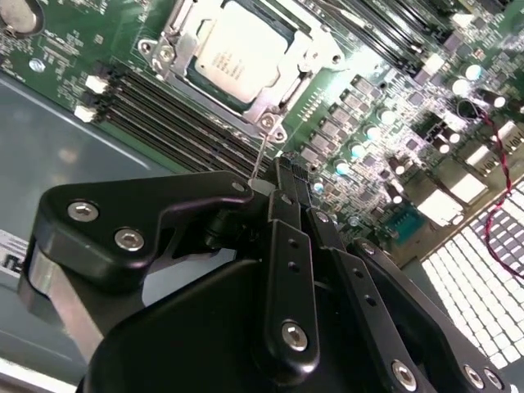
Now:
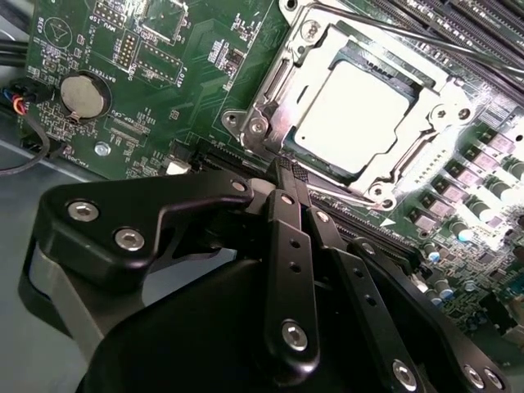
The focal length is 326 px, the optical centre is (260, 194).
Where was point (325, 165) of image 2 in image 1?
[225, 96]
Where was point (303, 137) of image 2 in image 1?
[202, 66]
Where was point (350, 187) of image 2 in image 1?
[244, 117]
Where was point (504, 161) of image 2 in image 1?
[373, 106]
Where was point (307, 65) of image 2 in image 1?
[202, 2]
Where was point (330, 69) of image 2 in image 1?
[222, 7]
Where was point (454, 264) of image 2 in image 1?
[340, 199]
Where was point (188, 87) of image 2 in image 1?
[110, 14]
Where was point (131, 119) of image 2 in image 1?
[62, 40]
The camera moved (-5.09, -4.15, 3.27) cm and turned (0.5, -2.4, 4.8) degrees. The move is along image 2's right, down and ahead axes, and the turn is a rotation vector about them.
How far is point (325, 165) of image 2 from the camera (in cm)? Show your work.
In image 1: (225, 96)
Lens distortion: small
Without the rotation = (225, 96) rotated by (-0.5, 2.4, -4.8) degrees = (231, 102)
Parallax in x = 231 - 325 = -94 px
Pixels from centre = 231 - 260 = -29 px
Depth = (focal length * move right - pixels from centre * move ahead) / parallax = (326 * (-5.09) - (-29) * 3.27) / (-94) = (-1659.34 - (-94.83)) / (-94) = -1564.51 / (-94) = 16.6 cm
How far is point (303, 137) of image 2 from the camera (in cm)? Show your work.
In image 1: (202, 66)
Lens distortion: small
Without the rotation = (202, 66) rotated by (-0.5, 2.4, -4.8) degrees = (206, 75)
Parallax in x = 206 - 303 = -97 px
Pixels from centre = 206 - 260 = -54 px
Depth = (focal length * move right - pixels from centre * move ahead) / parallax = (326 * (-5.09) - (-54) * 3.27) / (-97) = (-1659.34 - (-176.58)) / (-97) = -1482.76 / (-97) = 15.3 cm
